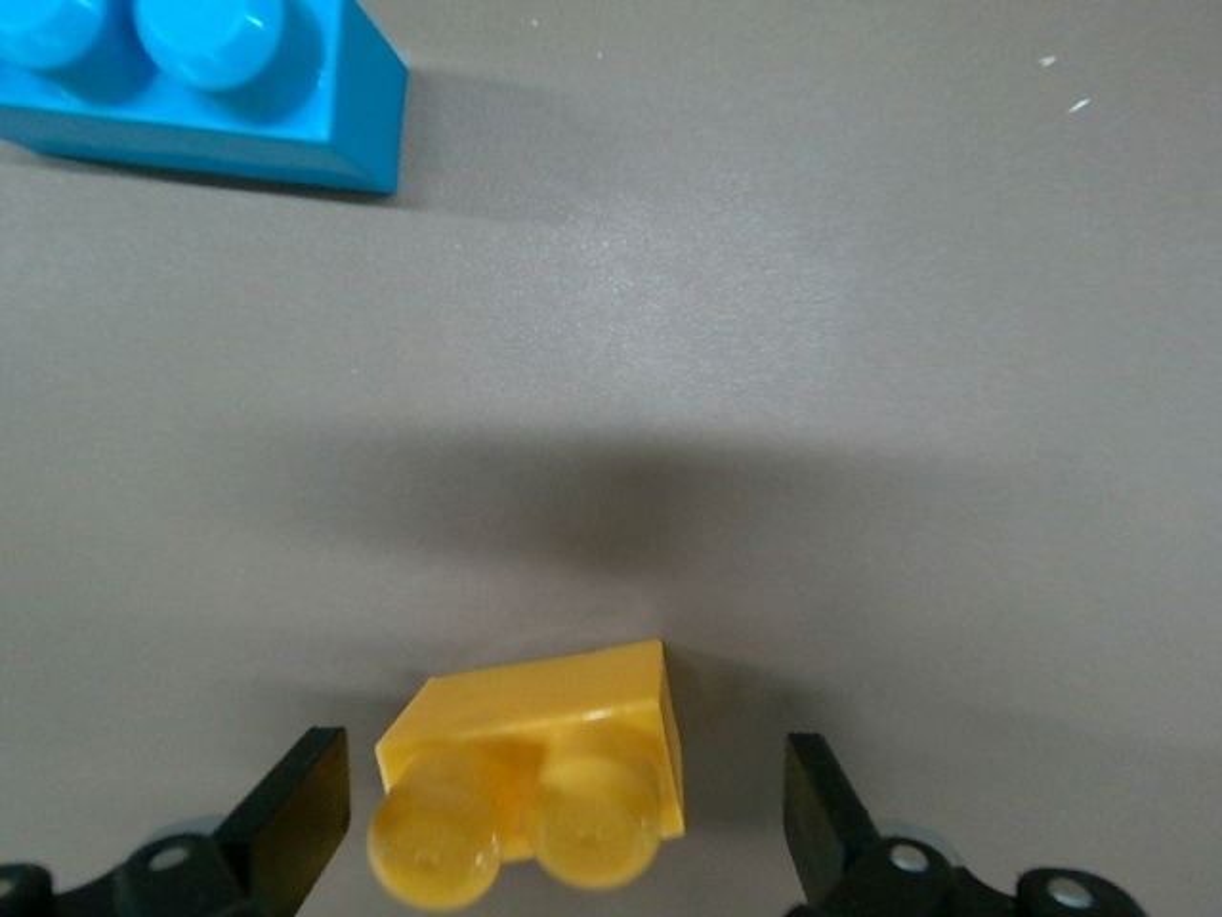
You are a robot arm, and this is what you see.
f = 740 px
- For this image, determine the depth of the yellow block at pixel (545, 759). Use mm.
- ~154 millimeters
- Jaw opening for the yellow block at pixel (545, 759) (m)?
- ~0.06 meters
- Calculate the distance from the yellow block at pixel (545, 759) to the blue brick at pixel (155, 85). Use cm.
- ~16 centimeters
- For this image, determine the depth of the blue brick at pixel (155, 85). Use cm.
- ~14 centimeters
